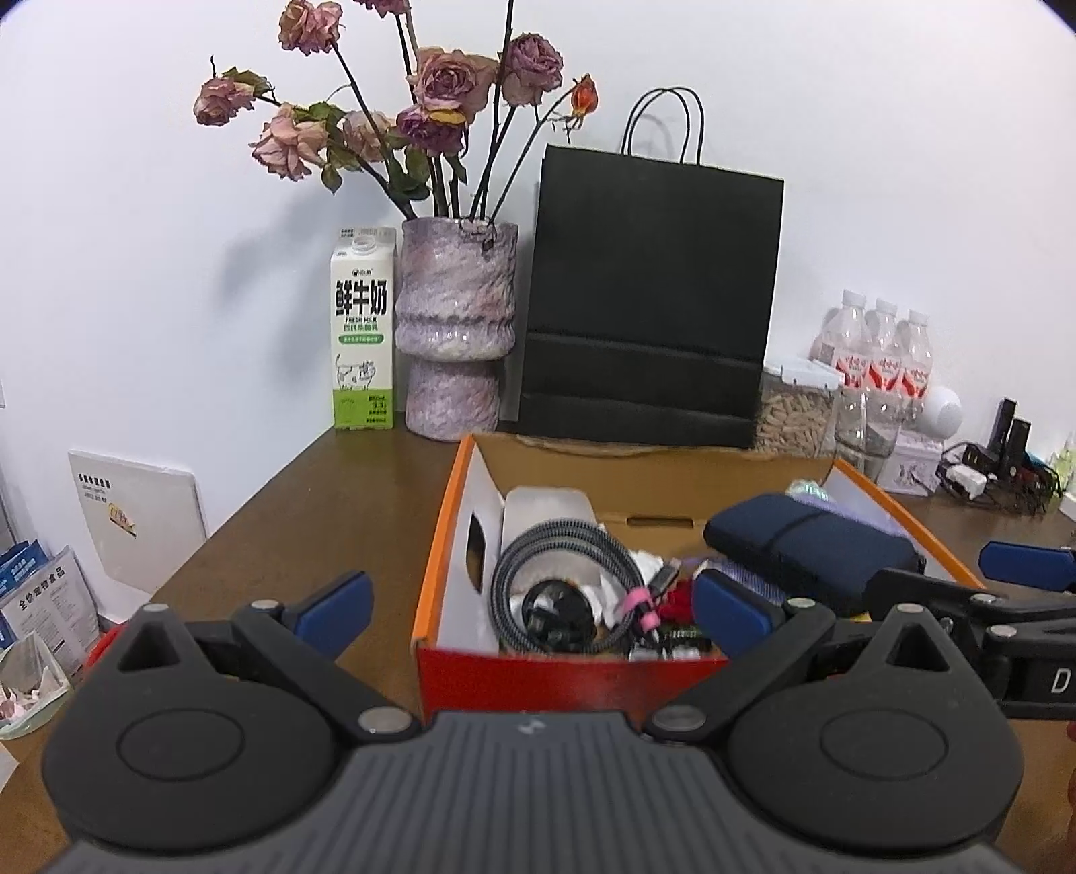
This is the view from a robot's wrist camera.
- Sweeping the gripper from the image's left edge toward its right edge, which object does it meet first, the vase or the white lid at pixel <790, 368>?
- The vase
- If I poke the white lid on its right side, will it slide toward the centre of the photo?
- Yes
- If the camera pans right, does the white carton at pixel <364, 259> leave the frame earlier or later than whatever is at the centre right now?
- Earlier
